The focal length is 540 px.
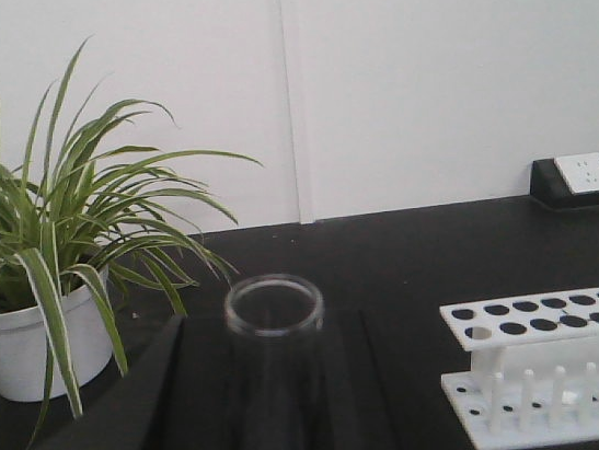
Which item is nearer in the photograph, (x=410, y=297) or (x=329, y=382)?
(x=329, y=382)

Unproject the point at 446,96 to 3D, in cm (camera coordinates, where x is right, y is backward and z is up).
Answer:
(26.3, -98.1, 23.0)

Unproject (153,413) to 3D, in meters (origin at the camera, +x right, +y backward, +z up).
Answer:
(-0.022, -0.080, -0.028)

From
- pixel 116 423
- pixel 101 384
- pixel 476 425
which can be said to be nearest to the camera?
pixel 116 423

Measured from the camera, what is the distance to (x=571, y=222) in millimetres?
934

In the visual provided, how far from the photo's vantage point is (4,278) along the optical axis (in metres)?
0.55

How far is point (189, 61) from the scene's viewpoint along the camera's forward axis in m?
0.91

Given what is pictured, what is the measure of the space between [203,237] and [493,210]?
53.9cm

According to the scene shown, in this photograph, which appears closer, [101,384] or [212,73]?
[101,384]

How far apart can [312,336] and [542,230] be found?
2.987ft

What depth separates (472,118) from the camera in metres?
1.00

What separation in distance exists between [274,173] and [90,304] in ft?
1.58

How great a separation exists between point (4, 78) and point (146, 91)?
23.1 cm

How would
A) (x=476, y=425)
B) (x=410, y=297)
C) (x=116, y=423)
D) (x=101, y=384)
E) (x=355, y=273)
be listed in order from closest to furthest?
(x=116, y=423), (x=476, y=425), (x=101, y=384), (x=410, y=297), (x=355, y=273)

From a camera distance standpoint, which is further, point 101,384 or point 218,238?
point 218,238

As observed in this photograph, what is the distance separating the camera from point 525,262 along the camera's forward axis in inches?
32.45

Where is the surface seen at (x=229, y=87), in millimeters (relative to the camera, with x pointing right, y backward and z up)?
(-121, -930, 240)

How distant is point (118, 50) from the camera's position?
2.901 feet

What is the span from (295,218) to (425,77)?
0.35m

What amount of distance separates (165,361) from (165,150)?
90.1 cm

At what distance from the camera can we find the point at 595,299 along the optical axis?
21.46 inches

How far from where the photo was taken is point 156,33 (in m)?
0.88

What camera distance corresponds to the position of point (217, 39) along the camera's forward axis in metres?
0.90
